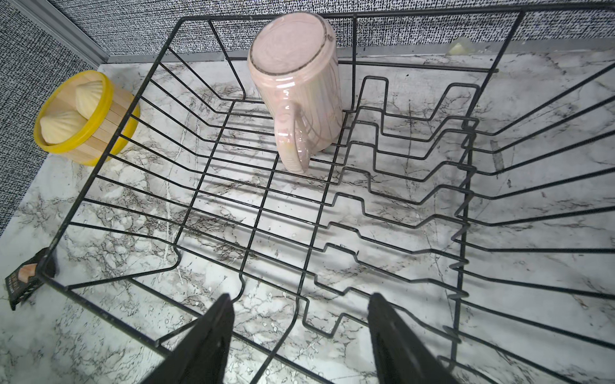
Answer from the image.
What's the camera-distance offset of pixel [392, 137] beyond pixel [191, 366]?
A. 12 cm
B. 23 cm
B.
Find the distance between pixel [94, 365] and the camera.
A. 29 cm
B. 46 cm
A.
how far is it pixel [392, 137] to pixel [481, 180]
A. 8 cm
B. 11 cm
B.
